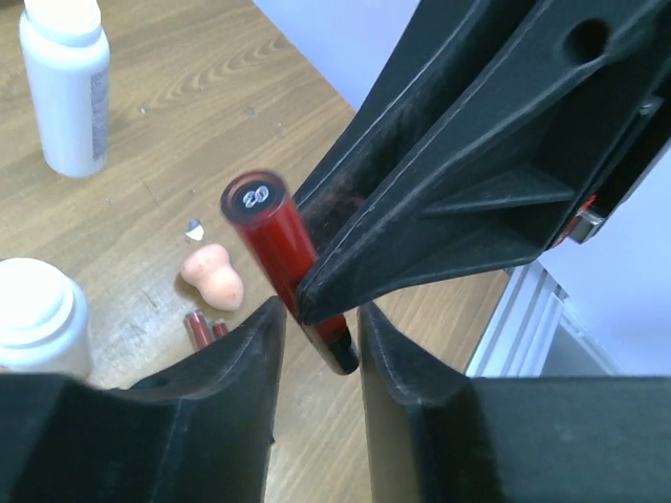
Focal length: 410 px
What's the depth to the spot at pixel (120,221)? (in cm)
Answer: 32.6
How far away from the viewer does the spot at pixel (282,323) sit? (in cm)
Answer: 14.1
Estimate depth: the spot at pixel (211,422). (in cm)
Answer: 6.5
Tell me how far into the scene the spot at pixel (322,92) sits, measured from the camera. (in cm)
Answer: 49.3
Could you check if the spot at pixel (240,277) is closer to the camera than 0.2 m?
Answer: No.
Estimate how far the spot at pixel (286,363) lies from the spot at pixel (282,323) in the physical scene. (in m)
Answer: 0.219
